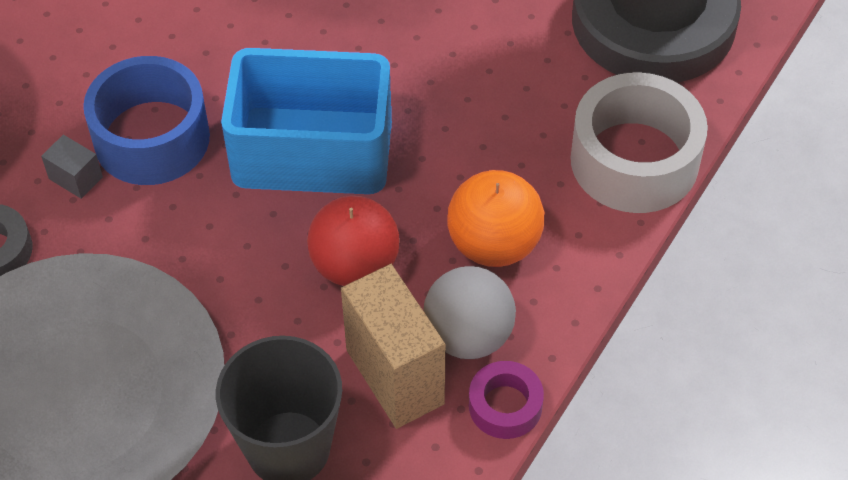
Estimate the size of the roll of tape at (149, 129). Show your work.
True span: about 10.3 cm
Edges: (132, 58), (163, 182)
Span in the image = sqrt((163 - 132)^2 + (182 - 58)^2) = 128 px
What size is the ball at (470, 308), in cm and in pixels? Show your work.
True span: about 6.5 cm
Edges: (450, 271), (494, 351)
Span in the image = sqrt((494 - 450)^2 + (351 - 271)^2) = 91 px
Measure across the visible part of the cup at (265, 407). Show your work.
True span: about 8.3 cm
Edges: (217, 407), (338, 407)
Span in the image = 338 - 217 = 121 px
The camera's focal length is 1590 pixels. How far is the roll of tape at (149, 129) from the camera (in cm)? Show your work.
Distance = focal length * true span / span in the image = 1590 * 10.3 / 128 = 127.9 cm
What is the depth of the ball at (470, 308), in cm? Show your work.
Distance = focal length * true span / span in the image = 1590 * 6.5 / 91 = 113.6 cm
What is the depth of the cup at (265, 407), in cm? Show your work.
Distance = focal length * true span / span in the image = 1590 * 8.3 / 121 = 109.1 cm
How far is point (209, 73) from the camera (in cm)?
131.5
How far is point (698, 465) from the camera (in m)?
2.082
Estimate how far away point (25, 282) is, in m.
1.180
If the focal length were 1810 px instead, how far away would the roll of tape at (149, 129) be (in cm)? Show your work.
Distance = focal length * true span / span in the image = 1810 * 10.3 / 128 = 145.6 cm
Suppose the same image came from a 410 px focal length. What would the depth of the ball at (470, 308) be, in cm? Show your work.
Distance = focal length * true span / span in the image = 410 * 6.5 / 91 = 29.3 cm
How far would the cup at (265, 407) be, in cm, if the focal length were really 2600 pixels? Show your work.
Distance = focal length * true span / span in the image = 2600 * 8.3 / 121 = 178.3 cm
